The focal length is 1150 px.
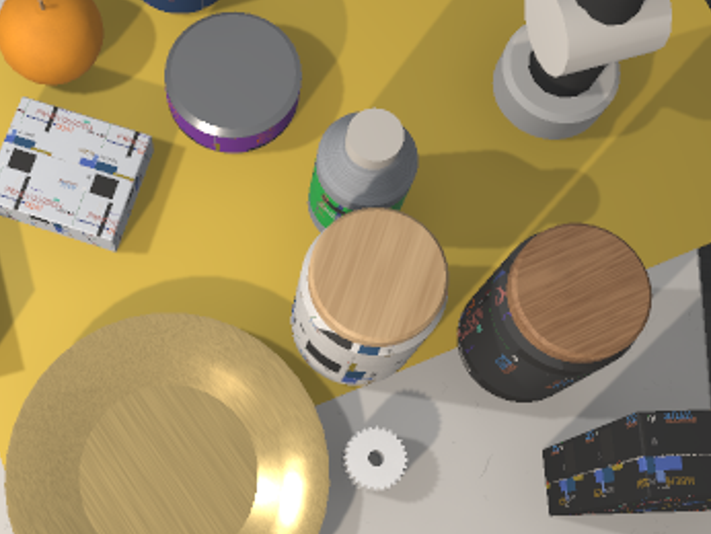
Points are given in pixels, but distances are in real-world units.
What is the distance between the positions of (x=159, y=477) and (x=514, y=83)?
0.320 metres

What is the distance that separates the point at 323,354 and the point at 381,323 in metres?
0.066

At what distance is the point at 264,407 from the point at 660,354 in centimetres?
24.2

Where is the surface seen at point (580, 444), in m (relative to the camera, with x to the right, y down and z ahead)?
(0.116, 0.093, 0.620)

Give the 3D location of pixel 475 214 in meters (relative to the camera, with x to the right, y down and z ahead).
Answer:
(0.074, -0.033, 0.727)

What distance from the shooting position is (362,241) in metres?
0.587

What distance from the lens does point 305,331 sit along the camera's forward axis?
24.88 inches

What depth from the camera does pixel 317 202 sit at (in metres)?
0.676

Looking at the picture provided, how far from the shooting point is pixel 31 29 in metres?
0.665

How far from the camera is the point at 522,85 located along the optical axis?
0.715 meters

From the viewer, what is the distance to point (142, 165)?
69.3 cm

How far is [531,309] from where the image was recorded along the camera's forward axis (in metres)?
0.574

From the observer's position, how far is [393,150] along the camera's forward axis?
0.607 m
